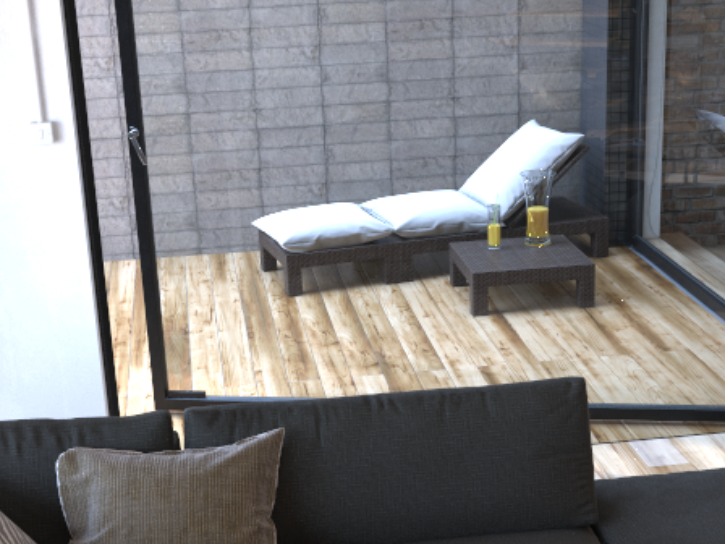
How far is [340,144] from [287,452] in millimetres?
1877

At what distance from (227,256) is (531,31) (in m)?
1.31

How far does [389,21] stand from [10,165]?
137 centimetres

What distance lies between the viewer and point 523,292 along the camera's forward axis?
16.3 ft

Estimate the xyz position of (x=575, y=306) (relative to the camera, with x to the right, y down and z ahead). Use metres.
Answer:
(0.73, 0.12, 4.95)

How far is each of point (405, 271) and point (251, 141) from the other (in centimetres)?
69

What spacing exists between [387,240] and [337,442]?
5.89 feet

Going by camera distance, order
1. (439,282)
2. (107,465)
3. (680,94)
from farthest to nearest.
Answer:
(439,282) > (680,94) > (107,465)

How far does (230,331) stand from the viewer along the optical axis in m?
5.18

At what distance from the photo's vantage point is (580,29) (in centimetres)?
470

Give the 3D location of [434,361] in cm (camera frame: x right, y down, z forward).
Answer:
(26, 32, 509)

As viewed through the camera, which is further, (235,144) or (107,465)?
(235,144)

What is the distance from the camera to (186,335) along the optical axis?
5.22 metres

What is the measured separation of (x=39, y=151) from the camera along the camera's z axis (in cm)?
415

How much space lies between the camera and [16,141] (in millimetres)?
4136

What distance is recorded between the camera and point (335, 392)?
17.0 feet

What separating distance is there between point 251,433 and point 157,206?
6.50 feet

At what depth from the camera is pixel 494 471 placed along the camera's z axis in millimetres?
3302

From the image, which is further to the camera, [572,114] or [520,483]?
[572,114]

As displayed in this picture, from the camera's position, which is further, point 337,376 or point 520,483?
point 337,376

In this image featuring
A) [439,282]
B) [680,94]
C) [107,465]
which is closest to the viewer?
[107,465]

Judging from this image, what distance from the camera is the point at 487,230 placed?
16.2 feet

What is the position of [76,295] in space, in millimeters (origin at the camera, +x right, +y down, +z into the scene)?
(-845, 71, 4272)
